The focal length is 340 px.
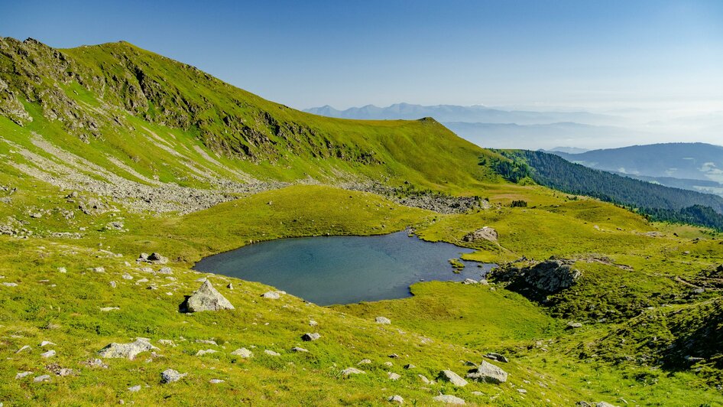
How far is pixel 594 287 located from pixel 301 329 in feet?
191

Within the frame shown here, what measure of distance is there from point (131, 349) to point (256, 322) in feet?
39.5

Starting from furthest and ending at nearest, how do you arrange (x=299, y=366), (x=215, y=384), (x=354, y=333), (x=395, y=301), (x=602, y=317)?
1. (x=395, y=301)
2. (x=602, y=317)
3. (x=354, y=333)
4. (x=299, y=366)
5. (x=215, y=384)

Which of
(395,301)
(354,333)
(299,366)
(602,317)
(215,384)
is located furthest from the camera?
(395,301)

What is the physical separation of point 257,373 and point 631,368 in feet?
120

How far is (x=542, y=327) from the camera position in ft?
187

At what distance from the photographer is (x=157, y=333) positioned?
2584cm

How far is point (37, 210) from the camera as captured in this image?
78500mm

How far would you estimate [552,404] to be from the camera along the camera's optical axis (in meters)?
27.1

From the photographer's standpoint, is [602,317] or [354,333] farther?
[602,317]

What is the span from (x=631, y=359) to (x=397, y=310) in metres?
35.7

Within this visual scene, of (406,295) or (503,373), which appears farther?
(406,295)

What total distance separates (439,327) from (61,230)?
8461 cm

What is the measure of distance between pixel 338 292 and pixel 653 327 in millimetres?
50369

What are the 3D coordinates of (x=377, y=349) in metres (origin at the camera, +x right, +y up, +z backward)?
(1.55, -13.71, -32.09)

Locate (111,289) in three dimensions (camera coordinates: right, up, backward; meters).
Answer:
(-22.52, -7.74, -30.67)

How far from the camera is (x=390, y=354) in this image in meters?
31.1

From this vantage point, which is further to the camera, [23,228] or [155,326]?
[23,228]

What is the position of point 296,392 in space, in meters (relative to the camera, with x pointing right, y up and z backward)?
(-3.97, -11.63, -20.97)

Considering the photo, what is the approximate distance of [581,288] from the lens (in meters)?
64.7

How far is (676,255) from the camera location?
3017 inches

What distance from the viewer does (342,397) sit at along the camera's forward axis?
21.2 metres

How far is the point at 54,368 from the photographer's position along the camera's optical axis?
1809 centimetres
